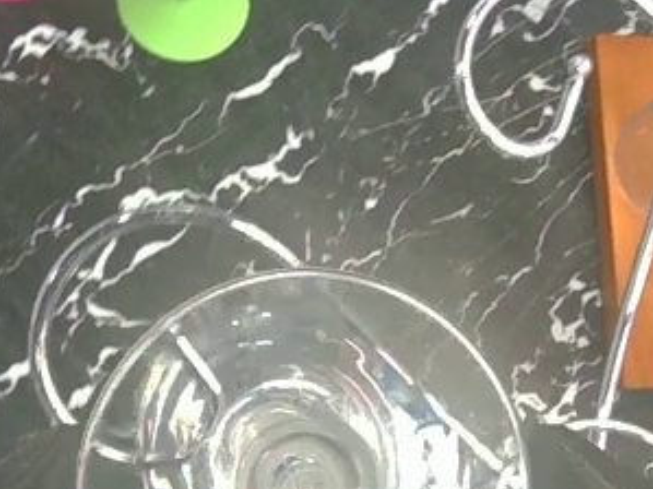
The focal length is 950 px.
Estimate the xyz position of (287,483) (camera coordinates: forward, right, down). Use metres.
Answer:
(0.143, -0.006, 0.037)

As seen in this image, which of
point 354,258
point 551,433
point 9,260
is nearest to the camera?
point 551,433

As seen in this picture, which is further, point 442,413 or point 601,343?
point 601,343

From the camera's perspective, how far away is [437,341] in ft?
0.479

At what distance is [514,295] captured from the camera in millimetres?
552

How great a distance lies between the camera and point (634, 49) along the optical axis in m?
0.578

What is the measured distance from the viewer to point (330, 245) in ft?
1.771

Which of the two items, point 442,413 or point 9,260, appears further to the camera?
point 9,260

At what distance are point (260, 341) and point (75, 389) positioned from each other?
38.0 centimetres

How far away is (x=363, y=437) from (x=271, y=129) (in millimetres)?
418

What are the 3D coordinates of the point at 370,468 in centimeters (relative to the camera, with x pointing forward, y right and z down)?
(14.3, 0.7, 3.4)

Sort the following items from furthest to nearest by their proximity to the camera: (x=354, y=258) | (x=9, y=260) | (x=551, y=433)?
(x=354, y=258) > (x=9, y=260) > (x=551, y=433)

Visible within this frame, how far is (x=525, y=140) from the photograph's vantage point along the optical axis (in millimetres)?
574

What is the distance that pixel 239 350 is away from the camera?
0.472 ft

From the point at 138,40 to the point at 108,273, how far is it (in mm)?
135

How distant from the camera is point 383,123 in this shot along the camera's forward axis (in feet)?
1.843

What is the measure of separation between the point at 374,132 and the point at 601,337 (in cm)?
18.0

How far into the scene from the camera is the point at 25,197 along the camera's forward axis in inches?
20.33

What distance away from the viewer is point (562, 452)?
123 mm

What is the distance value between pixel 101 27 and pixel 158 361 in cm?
43.8

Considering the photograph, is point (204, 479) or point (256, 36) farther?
point (256, 36)

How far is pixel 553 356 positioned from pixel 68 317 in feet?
0.902

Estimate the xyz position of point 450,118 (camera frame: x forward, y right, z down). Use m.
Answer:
(0.570, 0.074, -0.073)
